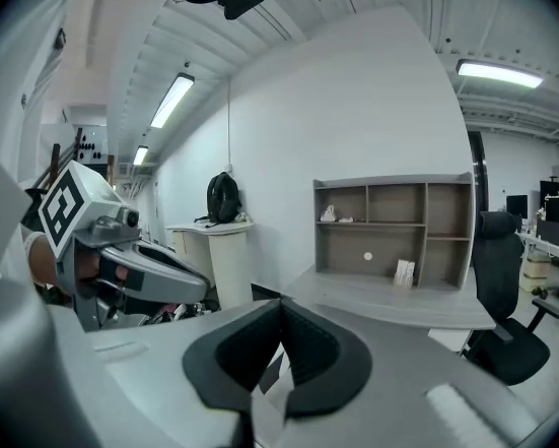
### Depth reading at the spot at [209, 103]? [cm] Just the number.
172.3

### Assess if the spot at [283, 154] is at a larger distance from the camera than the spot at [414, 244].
yes

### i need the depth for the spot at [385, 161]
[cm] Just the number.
76.7

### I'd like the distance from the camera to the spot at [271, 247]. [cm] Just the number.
135.5

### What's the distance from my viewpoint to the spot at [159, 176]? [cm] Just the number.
331.8

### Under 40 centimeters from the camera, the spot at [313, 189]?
no

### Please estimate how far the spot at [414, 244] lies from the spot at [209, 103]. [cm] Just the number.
274.0

